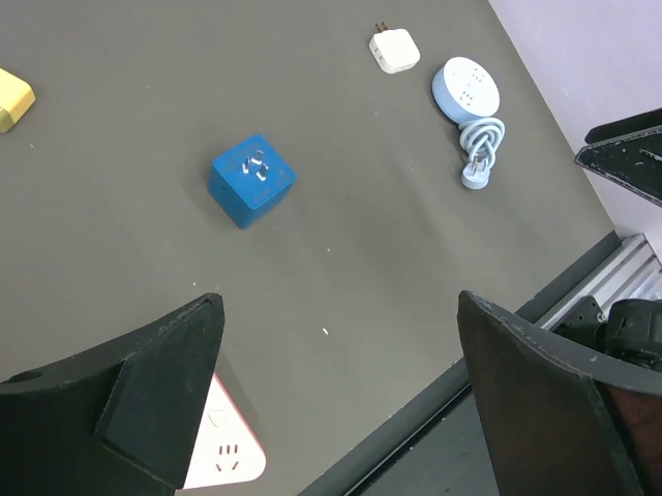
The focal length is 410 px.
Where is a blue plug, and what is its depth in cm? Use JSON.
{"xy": [251, 178], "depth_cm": 37.7}
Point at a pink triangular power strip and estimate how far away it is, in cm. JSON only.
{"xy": [229, 455], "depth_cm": 33.6}
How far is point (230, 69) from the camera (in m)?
0.46
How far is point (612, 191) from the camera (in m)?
0.72
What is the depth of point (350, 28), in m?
0.55
